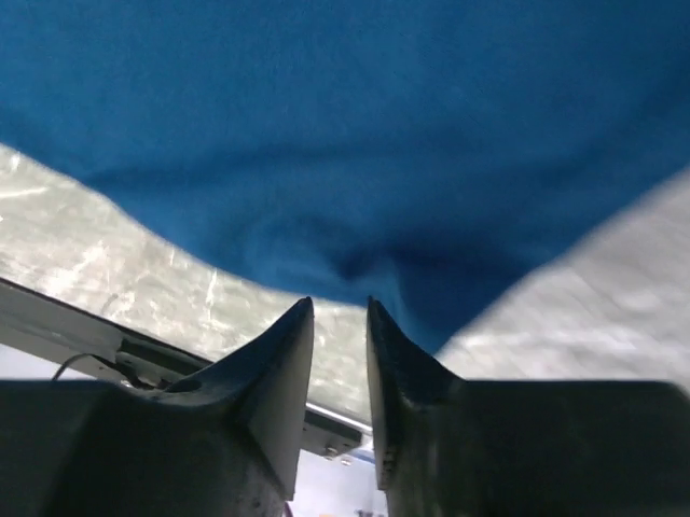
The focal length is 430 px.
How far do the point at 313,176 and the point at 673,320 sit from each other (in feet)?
0.519

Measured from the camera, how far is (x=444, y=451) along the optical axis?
41 millimetres

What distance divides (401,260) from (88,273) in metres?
0.186

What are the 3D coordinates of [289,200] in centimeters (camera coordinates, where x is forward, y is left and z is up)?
(16.4, 2.5, 2.1)

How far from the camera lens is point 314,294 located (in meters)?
0.199

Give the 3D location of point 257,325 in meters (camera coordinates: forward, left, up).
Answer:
(0.247, 0.056, -0.041)

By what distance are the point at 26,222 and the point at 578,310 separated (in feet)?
0.885

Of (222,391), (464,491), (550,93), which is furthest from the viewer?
(550,93)

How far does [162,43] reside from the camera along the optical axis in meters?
0.126

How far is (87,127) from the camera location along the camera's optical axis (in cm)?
15.7

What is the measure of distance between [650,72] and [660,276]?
84mm

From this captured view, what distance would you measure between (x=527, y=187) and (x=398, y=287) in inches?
2.38

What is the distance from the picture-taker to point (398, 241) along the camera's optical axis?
0.165 m

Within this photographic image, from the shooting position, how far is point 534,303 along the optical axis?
183 millimetres

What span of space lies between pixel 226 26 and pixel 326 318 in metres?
0.147

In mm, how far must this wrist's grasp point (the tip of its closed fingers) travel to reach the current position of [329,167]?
50

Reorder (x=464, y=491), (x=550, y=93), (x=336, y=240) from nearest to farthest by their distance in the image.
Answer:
(x=464, y=491), (x=550, y=93), (x=336, y=240)

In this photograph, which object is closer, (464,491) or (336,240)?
(464,491)

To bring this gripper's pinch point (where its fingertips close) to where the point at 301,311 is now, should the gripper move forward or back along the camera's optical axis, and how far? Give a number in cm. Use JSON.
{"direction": "back", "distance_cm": 1.9}

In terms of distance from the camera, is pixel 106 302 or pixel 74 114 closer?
pixel 74 114

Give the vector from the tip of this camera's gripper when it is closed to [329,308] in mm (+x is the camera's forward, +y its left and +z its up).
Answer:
(68, 7, -8)

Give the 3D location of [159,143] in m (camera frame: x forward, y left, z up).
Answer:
(0.156, 0.072, 0.042)

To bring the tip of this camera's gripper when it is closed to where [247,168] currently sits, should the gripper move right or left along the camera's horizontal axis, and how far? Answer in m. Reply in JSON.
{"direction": "left", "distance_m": 0.034}

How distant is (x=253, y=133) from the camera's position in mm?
144

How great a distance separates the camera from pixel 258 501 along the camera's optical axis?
77mm

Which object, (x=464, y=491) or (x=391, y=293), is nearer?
(x=464, y=491)

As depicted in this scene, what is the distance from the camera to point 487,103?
0.121m
